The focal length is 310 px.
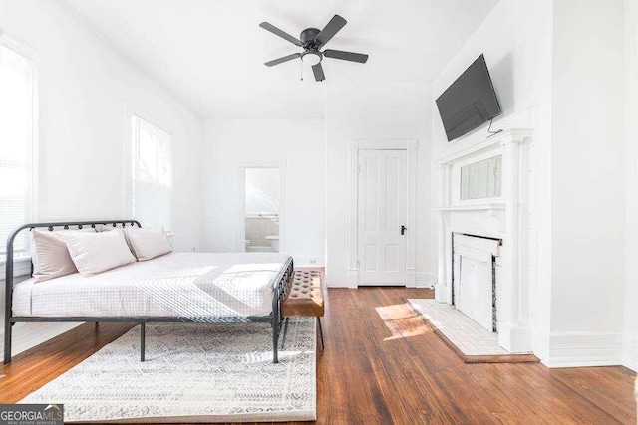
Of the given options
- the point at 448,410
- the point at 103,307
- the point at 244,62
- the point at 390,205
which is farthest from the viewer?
the point at 390,205

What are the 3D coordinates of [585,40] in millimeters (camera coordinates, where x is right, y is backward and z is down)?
(1908, -2254, -1234)

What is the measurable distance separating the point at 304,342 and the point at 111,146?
9.60 ft

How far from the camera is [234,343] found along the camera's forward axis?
2.52 metres

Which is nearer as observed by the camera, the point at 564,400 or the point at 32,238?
the point at 564,400

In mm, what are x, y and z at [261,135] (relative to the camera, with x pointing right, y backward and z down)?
(-1136, -6242, -1521)

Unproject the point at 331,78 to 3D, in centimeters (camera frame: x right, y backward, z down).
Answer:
(17, -437, -187)

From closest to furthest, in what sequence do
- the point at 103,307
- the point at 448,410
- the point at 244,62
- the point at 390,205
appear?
the point at 448,410, the point at 103,307, the point at 244,62, the point at 390,205

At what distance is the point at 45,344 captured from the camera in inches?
99.2

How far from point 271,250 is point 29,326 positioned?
5098 millimetres

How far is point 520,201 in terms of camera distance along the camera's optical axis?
8.01ft

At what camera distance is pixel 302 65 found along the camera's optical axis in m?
3.90

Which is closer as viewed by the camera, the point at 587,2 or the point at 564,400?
the point at 564,400

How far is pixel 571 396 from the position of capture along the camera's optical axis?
186 cm

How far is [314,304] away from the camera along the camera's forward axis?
224 centimetres

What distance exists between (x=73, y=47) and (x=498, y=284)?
4.38 meters

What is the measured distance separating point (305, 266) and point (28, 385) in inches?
179

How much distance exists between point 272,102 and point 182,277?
3.75m

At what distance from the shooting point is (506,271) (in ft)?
8.13

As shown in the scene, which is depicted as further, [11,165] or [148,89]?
[148,89]

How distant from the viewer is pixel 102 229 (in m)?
3.14

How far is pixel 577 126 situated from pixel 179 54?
3938 millimetres

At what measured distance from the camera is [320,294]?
2461 mm
